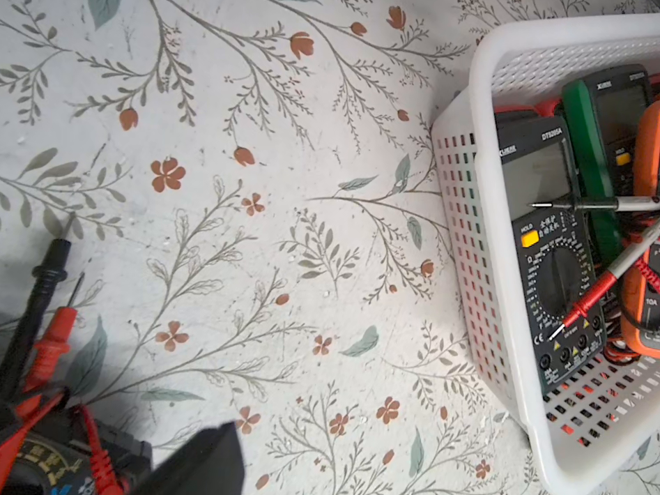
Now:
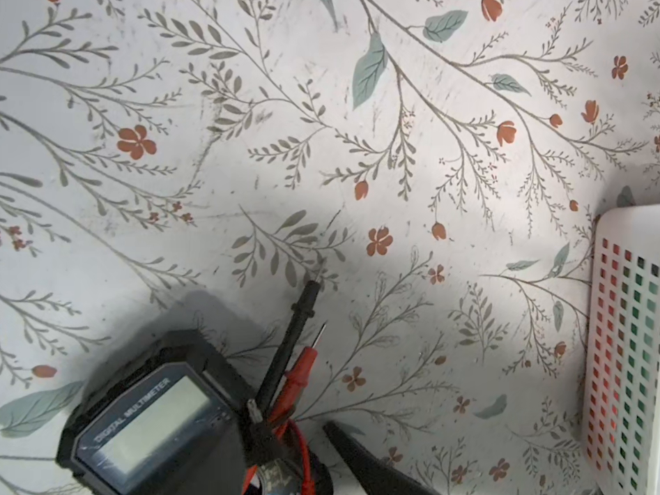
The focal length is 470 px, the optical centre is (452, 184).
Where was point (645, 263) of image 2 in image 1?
[463, 138]
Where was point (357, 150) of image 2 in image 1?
[112, 74]
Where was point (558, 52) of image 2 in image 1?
out of view
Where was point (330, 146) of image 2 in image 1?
[73, 72]
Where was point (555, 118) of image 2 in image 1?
[357, 27]
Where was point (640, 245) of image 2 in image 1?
[459, 122]
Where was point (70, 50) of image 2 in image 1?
out of view
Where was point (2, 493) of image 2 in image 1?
out of view
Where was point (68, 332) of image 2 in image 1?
out of view
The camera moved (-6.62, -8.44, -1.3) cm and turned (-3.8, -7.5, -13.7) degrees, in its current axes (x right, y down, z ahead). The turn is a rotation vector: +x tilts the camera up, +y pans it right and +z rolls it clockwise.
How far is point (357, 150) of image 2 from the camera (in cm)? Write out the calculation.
Same point in image 1: (112, 74)
Lens distortion: small, but non-square pixels can throw off triangulation
Estimated depth ≈ 26.0 cm
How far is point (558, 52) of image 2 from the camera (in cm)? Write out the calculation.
Same point in image 1: out of view, so can't triangulate
Estimated depth ≈ 31.6 cm
